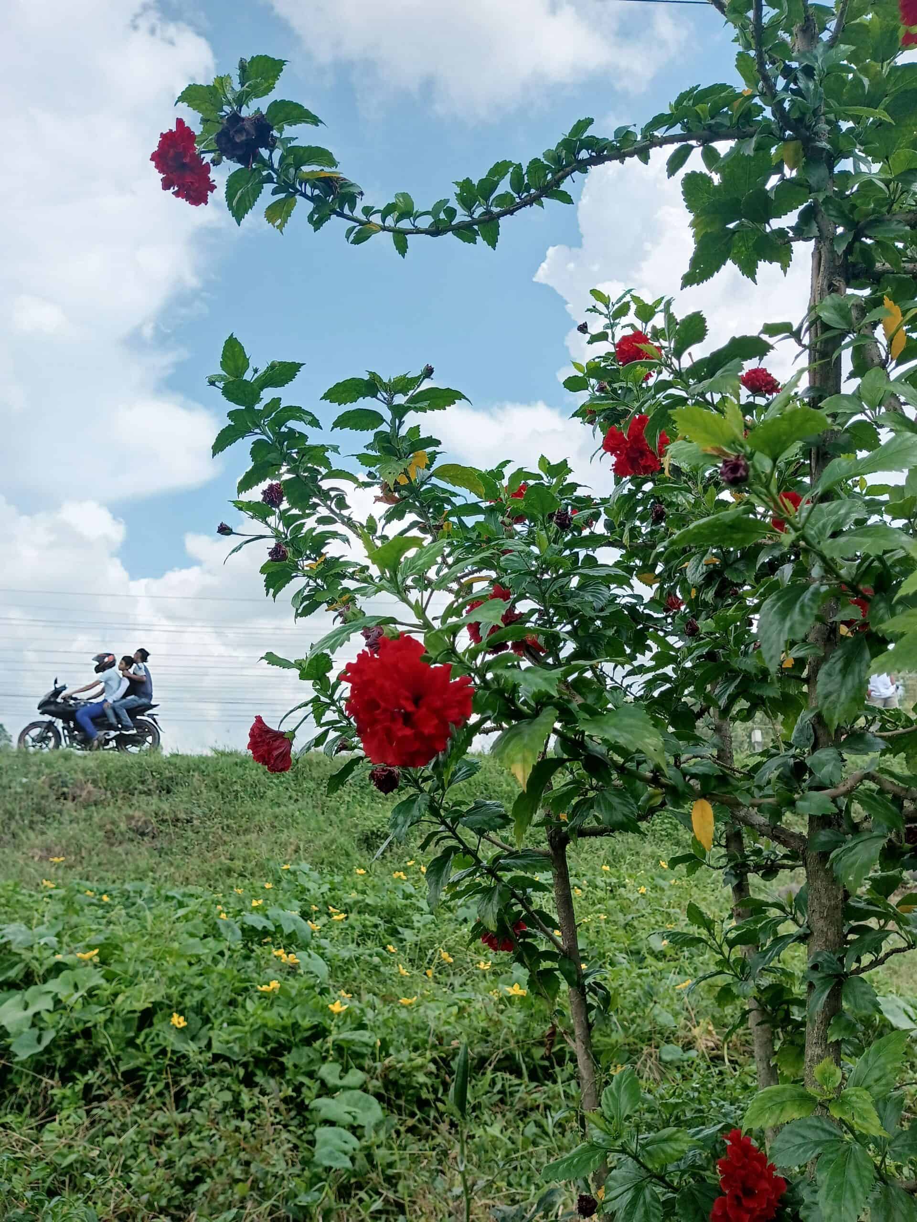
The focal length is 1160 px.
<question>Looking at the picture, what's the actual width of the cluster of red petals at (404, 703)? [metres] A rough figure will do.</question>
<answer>0.1 m</answer>
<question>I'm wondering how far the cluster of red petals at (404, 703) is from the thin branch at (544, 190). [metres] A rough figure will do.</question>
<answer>0.7 m</answer>
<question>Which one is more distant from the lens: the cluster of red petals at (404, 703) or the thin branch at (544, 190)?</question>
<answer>the thin branch</answer>
